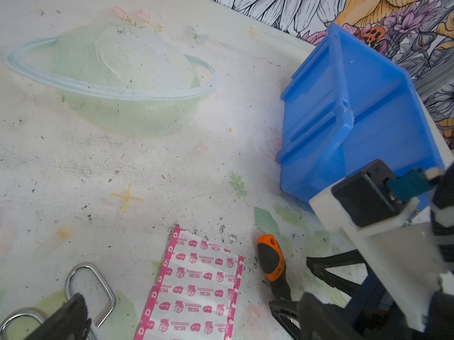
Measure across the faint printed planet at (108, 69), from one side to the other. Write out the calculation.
Physical span ~ 20.6 cm
Edges: (52, 38), (190, 116)
Span in the image = sqrt((190 - 52)**2 + (116 - 38)**2) = 159 px
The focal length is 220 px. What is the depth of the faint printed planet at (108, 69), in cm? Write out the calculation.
Depth = focal length * physical span / span in the image = 220 * 20.6 / 159 = 28.5 cm
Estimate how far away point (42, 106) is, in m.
0.243
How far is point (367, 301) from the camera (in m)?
0.149
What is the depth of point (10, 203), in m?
0.196
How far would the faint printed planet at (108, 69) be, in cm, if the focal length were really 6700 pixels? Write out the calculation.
Depth = focal length * physical span / span in the image = 6700 * 20.6 / 159 = 868.1 cm
